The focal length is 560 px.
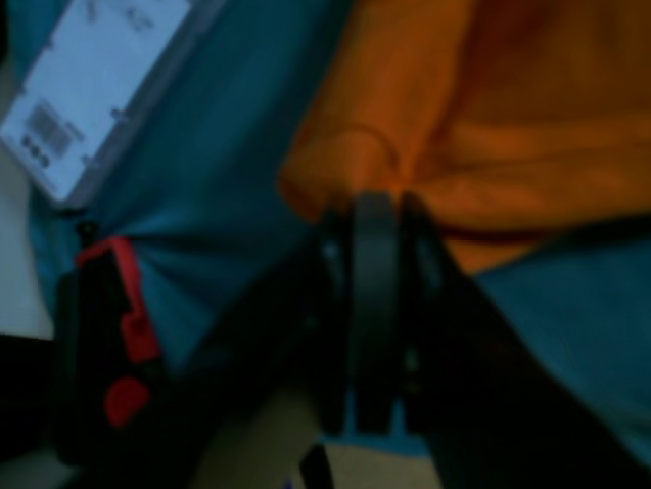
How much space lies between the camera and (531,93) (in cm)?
15.6

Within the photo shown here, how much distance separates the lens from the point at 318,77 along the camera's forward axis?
0.21 metres

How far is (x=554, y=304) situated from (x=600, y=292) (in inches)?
0.55

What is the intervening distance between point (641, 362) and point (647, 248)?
0.112 feet

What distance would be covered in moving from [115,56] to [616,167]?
18.3cm

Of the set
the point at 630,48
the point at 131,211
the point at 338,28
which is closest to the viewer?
the point at 630,48

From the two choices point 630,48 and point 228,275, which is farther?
point 228,275

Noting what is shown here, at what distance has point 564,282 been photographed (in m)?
0.17

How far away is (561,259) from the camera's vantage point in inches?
6.54

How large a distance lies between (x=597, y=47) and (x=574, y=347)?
8.7cm

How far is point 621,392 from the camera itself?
15.8 centimetres

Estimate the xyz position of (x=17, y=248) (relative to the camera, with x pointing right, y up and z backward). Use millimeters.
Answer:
(-151, -3, -290)

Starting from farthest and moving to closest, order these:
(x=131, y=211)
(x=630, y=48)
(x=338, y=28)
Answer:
(x=131, y=211), (x=338, y=28), (x=630, y=48)

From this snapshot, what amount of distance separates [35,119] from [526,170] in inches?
7.75

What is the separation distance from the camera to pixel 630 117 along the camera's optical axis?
0.484 feet

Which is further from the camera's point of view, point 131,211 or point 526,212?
point 131,211

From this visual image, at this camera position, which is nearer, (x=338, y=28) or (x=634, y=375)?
(x=634, y=375)

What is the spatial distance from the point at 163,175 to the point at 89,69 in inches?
1.85

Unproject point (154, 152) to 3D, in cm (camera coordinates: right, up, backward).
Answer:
(-7.0, 3.7, -24.2)

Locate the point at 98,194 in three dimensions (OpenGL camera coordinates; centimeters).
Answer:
(-9.9, 2.1, -25.6)

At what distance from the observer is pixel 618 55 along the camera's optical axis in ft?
0.48

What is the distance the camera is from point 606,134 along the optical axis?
0.488 feet

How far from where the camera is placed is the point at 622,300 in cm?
15.8
